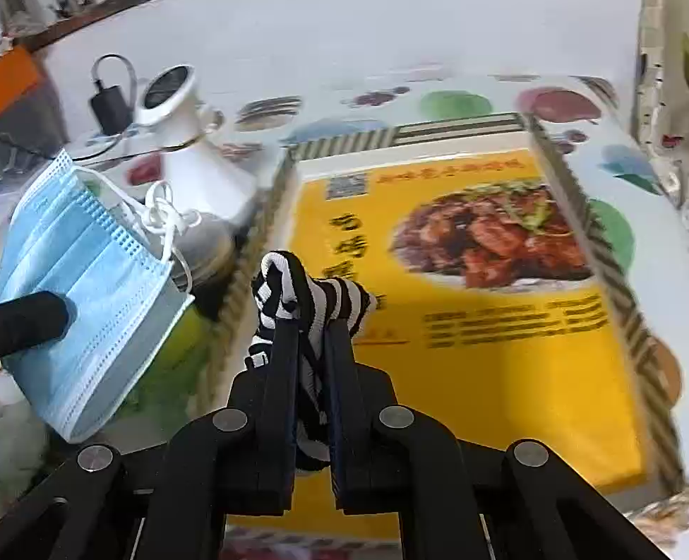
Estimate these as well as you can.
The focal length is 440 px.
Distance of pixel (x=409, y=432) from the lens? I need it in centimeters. Looks like 8.0 cm.
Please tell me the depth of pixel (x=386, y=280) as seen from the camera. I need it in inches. Its depth is about 11.1 in.
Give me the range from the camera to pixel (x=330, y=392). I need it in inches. Around 3.7 in.
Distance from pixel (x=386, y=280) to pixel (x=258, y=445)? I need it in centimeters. roughly 21.1 cm
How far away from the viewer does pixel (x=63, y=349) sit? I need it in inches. 5.4 in from the camera.
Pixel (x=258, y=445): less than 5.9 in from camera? yes
